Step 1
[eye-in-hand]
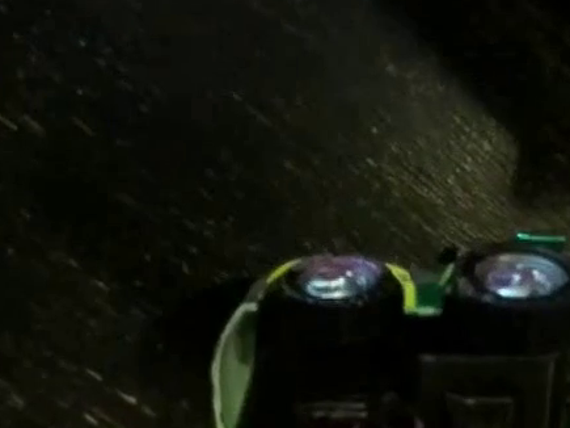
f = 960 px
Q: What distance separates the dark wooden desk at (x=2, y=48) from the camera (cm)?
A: 23.5
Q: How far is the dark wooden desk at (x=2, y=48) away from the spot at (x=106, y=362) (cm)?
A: 7.8
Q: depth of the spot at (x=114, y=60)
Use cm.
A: 23.8
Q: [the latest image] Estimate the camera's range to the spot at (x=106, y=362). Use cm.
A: 23.4
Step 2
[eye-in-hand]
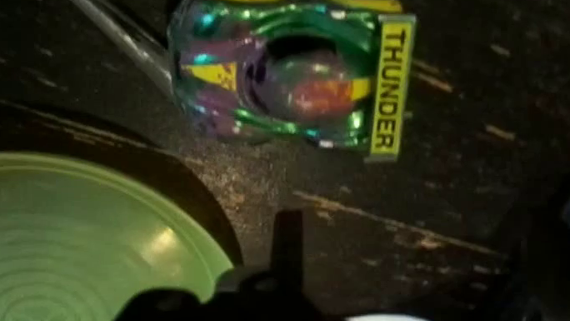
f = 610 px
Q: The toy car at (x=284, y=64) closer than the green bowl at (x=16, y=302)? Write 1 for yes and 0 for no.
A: 1
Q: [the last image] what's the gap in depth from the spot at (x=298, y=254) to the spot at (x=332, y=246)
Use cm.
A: 14.4
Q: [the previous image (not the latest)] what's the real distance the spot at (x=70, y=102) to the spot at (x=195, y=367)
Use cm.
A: 7.0
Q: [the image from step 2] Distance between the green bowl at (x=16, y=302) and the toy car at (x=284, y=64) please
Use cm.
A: 16.8
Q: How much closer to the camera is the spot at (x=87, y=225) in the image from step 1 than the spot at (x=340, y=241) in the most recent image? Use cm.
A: 4.7
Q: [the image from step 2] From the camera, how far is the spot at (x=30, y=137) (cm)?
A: 24.1
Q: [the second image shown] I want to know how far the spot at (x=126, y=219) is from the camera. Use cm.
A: 26.0
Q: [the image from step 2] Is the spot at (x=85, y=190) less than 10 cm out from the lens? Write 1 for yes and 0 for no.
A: 0
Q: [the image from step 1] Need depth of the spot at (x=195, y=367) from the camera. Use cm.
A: 23.7
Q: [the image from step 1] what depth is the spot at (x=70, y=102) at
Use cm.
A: 23.6
